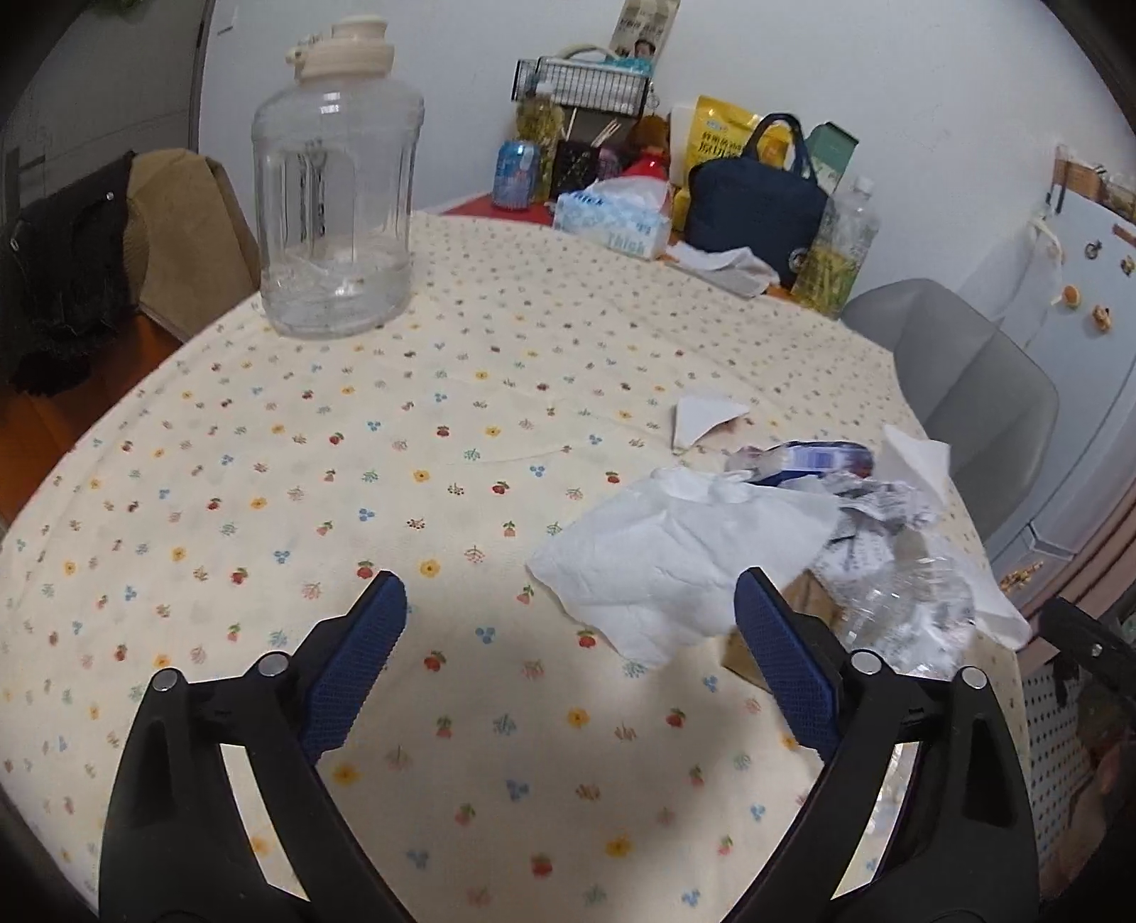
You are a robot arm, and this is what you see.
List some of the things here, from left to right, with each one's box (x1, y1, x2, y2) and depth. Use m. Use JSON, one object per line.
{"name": "clear plastic jug", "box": [252, 16, 424, 337], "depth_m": 0.182}
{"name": "blue can", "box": [491, 141, 540, 210], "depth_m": 0.550}
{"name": "plastic bottle", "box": [516, 83, 564, 203], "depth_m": 0.574}
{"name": "white tissue", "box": [528, 468, 837, 666], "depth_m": 0.151}
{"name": "tissue pack", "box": [553, 190, 671, 259], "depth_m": 0.474}
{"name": "white tissue", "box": [587, 176, 669, 213], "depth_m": 0.475}
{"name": "white tissue", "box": [667, 241, 780, 298], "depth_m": 0.571}
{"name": "white tissue", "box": [672, 393, 750, 452], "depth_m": 0.251}
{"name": "yellow pouch", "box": [683, 96, 792, 187], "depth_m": 0.590}
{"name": "navy blue bag", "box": [684, 114, 828, 288], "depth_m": 0.538}
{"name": "plastic bottle", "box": [792, 177, 880, 319], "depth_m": 0.450}
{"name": "white tissue", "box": [873, 425, 950, 513], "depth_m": 0.162}

